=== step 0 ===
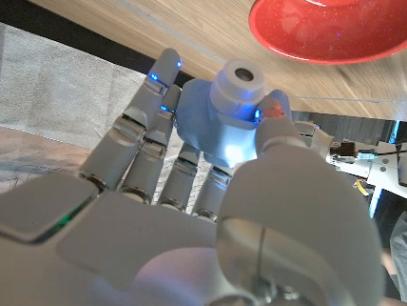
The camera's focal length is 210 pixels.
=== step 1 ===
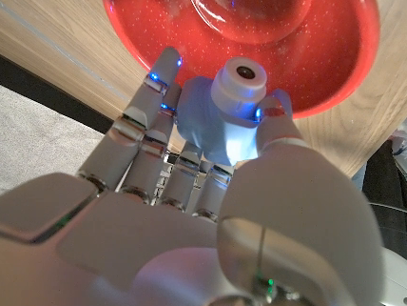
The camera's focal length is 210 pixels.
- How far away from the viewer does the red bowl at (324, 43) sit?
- 14.2 centimeters.
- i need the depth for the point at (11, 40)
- 36.8 centimeters.
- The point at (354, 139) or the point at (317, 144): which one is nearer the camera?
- The point at (354, 139).
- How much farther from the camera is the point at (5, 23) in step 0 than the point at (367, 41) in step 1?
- 36.1 centimeters.
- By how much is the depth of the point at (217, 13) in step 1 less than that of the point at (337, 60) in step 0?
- 10.0 centimeters.
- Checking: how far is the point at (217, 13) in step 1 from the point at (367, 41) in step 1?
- 11.7 centimeters.
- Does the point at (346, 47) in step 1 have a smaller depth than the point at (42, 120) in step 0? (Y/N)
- Y.
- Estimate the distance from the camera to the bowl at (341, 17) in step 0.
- 25.3 centimeters.
